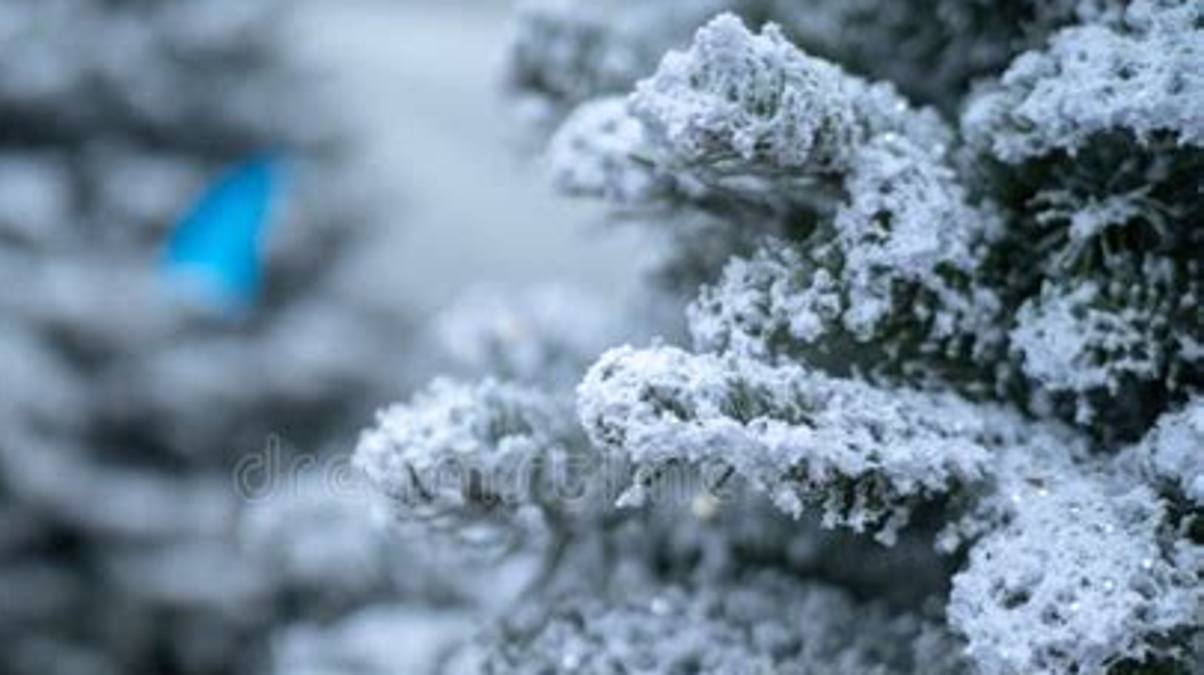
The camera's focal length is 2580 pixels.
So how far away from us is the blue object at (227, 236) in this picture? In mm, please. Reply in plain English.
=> Looking through the camera, the blue object at (227, 236) is about 1280 millimeters away.
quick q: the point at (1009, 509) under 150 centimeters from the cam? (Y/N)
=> Y
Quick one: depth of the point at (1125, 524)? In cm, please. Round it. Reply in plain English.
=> The estimated depth of the point at (1125, 524) from the camera is 70 centimeters.
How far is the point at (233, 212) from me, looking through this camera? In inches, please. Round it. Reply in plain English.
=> The point at (233, 212) has a depth from the camera of 51 inches.
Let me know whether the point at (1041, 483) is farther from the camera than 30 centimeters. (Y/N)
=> Y
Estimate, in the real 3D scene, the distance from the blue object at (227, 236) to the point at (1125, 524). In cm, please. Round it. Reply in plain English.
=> Between the blue object at (227, 236) and the point at (1125, 524), the distance is 67 centimeters.
